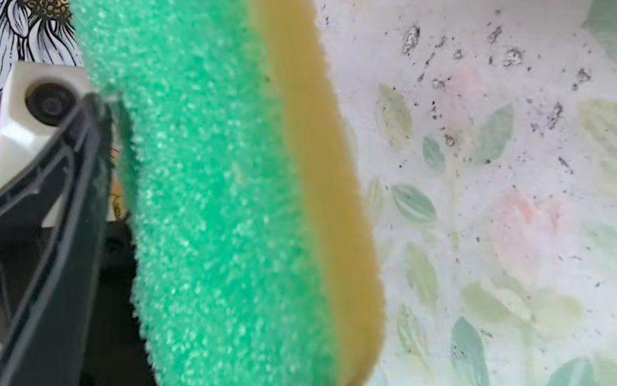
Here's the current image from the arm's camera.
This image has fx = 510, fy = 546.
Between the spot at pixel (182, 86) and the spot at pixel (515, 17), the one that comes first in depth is the spot at pixel (182, 86).
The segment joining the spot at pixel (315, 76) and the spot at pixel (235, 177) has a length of 2.2 cm.
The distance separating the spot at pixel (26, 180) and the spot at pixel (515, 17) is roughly 23.1 cm.
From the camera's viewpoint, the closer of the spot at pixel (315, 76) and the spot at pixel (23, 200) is the spot at pixel (315, 76).
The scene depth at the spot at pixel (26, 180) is 13.2 cm.
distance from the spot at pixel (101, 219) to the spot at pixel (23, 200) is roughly 3.2 cm
